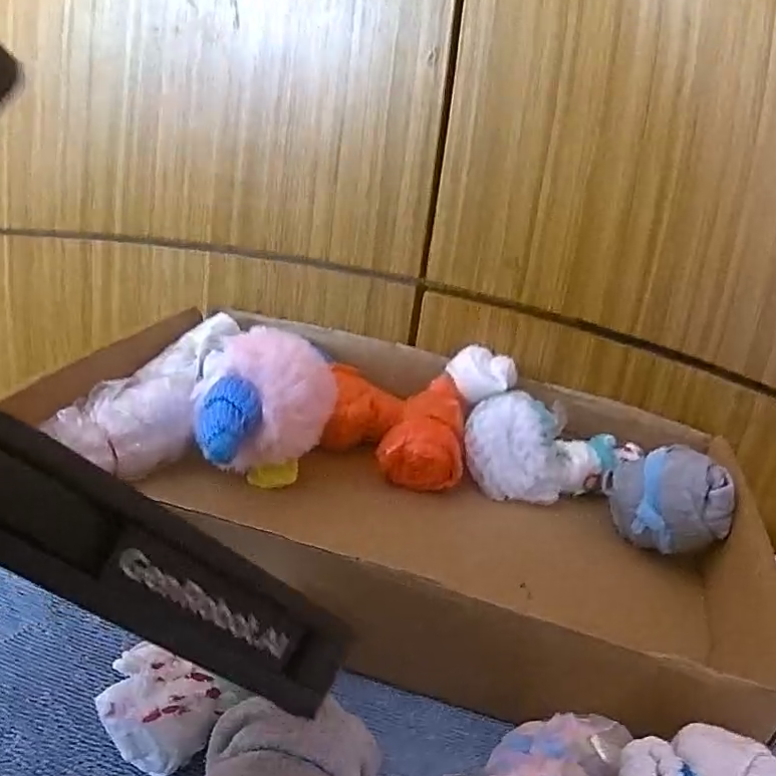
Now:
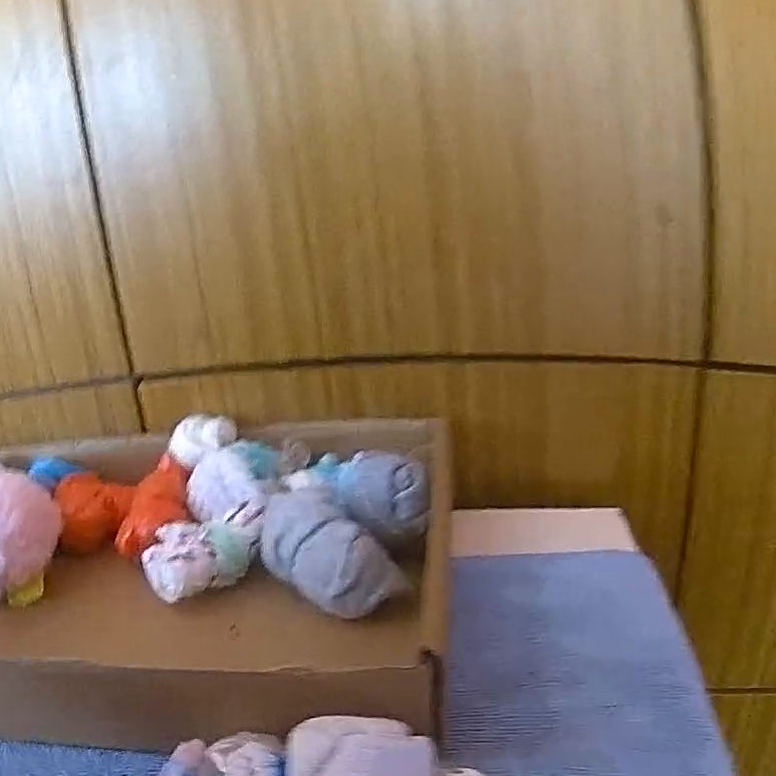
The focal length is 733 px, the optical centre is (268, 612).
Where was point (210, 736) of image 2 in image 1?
[547, 706]
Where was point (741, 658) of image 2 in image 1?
out of view
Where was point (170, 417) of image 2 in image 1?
[447, 338]
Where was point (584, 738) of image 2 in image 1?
out of view
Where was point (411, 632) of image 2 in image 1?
[695, 647]
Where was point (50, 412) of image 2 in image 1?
[310, 288]
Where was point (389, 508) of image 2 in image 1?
[702, 503]
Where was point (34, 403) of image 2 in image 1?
[295, 273]
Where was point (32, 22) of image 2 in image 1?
out of view
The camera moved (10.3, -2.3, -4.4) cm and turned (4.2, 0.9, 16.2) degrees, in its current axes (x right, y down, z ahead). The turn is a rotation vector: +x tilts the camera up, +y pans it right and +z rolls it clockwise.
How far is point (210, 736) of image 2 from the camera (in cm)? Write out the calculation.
Match in image 1: (547, 706)
Lens distortion: too large to triangulate
Depth: about 24.7 cm
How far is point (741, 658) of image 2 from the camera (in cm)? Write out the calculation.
Match in image 1: out of view, so can't triangulate
Depth: about 40.6 cm
